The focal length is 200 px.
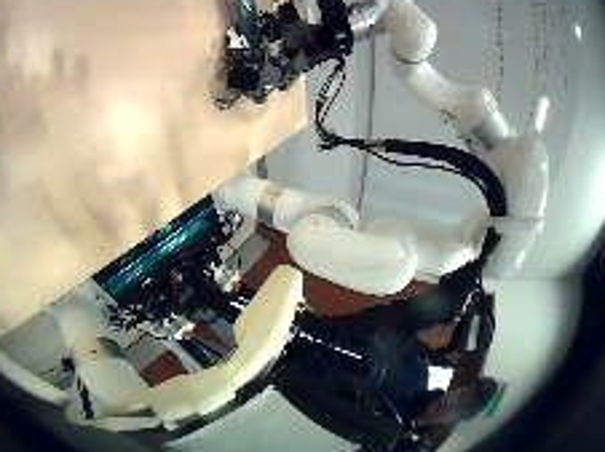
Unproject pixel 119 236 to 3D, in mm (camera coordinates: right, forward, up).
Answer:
(-281, 257, -48)

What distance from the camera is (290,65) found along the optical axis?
0.800 ft

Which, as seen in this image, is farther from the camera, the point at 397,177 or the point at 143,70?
the point at 397,177

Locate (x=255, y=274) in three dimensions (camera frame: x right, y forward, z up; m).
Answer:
(-0.389, 1.825, -0.434)

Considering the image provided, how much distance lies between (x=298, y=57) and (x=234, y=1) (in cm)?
15.1

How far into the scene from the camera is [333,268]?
0.323 m

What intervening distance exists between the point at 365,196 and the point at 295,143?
641 mm

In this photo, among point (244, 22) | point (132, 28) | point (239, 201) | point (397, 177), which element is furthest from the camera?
point (397, 177)

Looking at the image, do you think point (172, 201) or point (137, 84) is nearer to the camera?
point (137, 84)

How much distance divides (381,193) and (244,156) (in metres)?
1.166

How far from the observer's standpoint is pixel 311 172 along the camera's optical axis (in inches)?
60.37

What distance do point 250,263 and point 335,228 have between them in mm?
1674

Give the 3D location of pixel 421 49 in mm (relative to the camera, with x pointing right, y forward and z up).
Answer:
(206, 211, 245)

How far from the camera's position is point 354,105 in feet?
3.318

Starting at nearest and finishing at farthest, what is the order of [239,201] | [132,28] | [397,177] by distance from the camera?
[132,28] < [239,201] < [397,177]

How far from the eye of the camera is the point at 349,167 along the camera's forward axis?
134.8 centimetres

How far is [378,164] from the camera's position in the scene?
123.7 centimetres

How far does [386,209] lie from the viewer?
1462 millimetres

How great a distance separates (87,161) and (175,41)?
22.7 cm

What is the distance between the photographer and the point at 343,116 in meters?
1.090

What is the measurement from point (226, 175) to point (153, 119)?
201mm

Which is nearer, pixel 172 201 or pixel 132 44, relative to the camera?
pixel 132 44

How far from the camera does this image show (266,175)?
1.803 m
